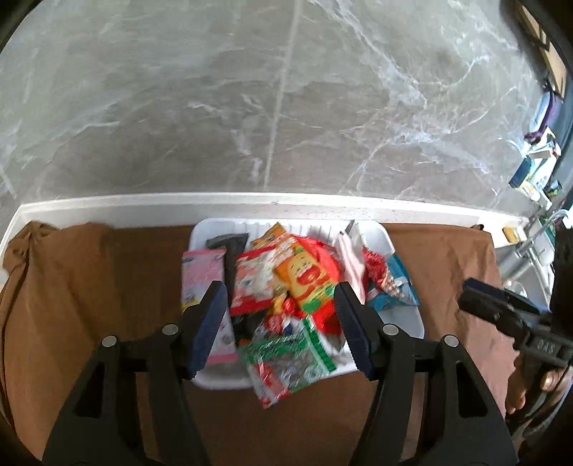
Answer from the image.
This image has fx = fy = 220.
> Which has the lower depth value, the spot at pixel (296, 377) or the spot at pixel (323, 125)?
the spot at pixel (296, 377)
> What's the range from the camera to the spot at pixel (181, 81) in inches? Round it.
7 inches
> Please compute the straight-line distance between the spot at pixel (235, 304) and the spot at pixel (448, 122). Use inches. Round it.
16 inches
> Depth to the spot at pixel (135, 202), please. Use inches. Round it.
11 inches
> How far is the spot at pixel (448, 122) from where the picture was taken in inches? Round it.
10 inches
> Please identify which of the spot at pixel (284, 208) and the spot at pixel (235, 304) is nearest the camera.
the spot at pixel (235, 304)
